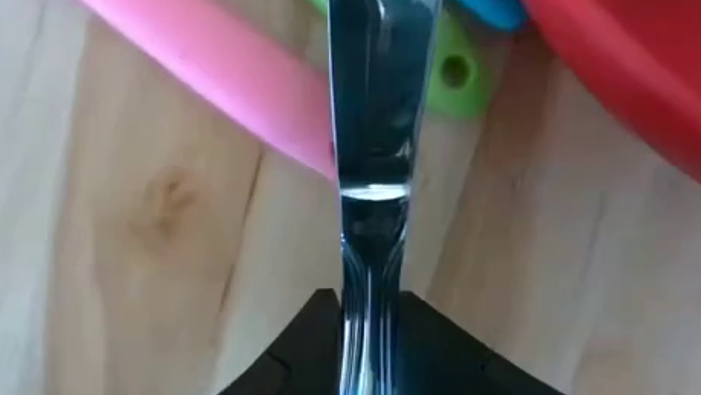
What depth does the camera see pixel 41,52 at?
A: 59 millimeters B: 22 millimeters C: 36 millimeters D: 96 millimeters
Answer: D
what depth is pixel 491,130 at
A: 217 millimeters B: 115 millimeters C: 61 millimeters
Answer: B
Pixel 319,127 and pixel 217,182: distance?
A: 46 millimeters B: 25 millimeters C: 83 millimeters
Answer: B
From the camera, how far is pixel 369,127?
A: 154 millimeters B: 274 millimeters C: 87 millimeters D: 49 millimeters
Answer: C
